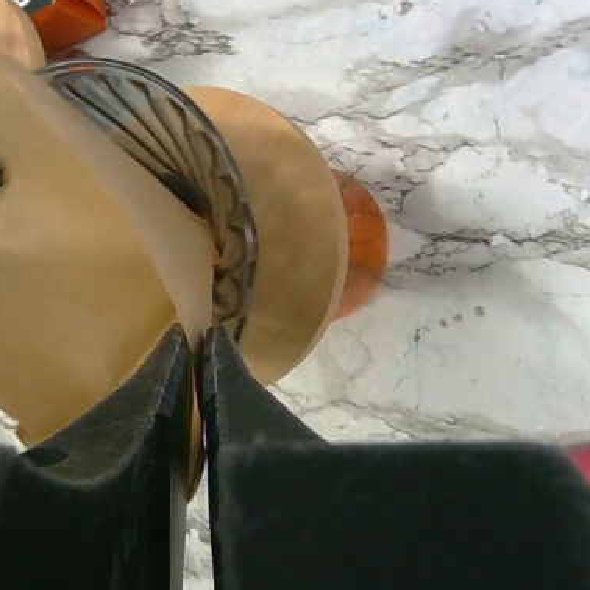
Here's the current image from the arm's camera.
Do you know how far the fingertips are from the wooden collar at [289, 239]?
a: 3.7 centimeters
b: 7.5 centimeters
b
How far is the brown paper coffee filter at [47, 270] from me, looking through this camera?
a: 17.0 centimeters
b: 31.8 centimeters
a
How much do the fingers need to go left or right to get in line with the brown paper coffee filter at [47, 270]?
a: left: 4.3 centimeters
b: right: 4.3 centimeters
a
